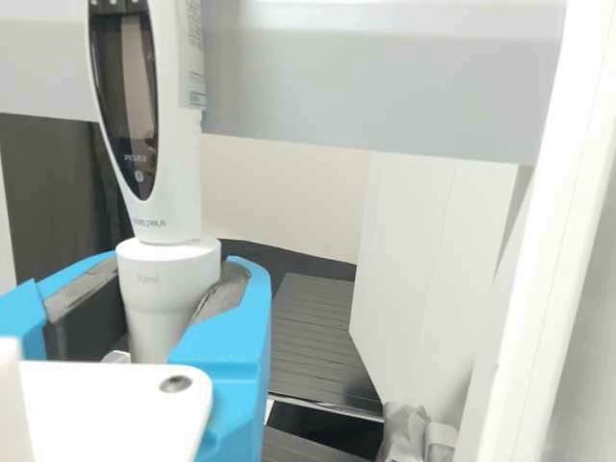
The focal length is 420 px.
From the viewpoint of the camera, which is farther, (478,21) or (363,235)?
(363,235)

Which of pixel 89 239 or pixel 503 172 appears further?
pixel 89 239

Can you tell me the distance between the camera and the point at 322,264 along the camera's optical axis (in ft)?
3.75

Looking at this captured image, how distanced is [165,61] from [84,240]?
1.31 meters

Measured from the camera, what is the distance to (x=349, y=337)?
56.7 centimetres

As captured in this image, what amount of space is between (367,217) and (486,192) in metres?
0.21

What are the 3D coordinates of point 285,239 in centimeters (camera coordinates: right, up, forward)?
(-7.5, -2.4, 117.9)

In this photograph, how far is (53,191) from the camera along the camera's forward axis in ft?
3.60

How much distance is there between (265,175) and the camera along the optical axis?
112.0 cm

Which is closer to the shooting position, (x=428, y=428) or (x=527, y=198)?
(x=527, y=198)

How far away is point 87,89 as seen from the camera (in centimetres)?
17.2

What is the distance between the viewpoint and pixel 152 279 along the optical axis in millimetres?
107

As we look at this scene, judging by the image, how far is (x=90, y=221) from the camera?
1255 millimetres

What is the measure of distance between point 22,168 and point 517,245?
45.13 inches

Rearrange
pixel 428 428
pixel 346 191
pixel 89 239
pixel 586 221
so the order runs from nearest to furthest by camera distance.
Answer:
pixel 586 221 < pixel 428 428 < pixel 346 191 < pixel 89 239

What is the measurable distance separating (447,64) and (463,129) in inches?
0.85

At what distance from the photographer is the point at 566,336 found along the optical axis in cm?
13.9

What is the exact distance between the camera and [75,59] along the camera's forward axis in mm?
169

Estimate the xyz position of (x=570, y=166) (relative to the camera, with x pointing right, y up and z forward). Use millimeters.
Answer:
(79, 19, 130)

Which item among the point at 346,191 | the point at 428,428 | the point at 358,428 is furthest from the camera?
the point at 346,191

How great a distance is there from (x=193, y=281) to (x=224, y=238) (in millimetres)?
1160

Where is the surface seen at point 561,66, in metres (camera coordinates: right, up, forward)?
(0.075, 0.049, 0.128)

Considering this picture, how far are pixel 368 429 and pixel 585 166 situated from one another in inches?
15.52
